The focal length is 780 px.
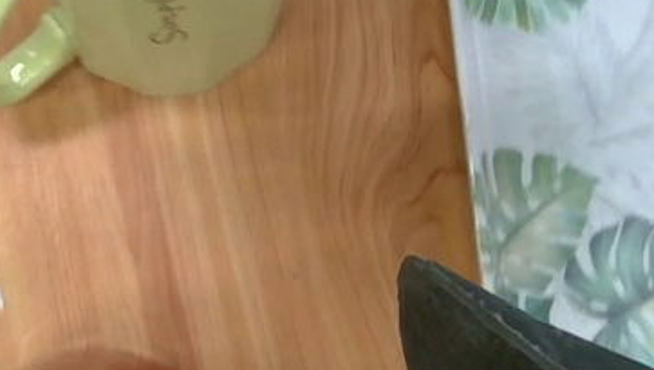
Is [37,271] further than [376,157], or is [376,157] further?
[376,157]

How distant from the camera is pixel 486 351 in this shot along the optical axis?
11.0 centimetres

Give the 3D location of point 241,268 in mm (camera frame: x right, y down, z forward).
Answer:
(-30, 28, 261)

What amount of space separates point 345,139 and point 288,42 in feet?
0.132

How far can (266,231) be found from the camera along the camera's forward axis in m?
0.264

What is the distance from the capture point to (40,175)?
0.256 metres

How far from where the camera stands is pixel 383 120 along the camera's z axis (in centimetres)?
27.6

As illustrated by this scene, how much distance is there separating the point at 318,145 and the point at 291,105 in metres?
0.017

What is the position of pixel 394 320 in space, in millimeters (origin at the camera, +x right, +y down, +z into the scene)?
(21, 45, 265)

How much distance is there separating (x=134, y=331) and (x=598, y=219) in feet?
0.515

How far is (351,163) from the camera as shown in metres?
0.272

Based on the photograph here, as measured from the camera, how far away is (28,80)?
9.37 inches

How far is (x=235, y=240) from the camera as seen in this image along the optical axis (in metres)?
0.262

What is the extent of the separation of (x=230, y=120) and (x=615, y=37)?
133 millimetres

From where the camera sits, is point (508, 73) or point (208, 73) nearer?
point (208, 73)

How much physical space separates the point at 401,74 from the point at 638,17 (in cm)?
8.1

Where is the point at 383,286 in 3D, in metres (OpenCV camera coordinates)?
(0.018, 0.034, 0.266)

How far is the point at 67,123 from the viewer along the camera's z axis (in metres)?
0.260

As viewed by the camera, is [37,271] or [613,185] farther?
[613,185]

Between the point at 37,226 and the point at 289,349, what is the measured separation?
95 mm

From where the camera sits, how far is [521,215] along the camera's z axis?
0.886 feet
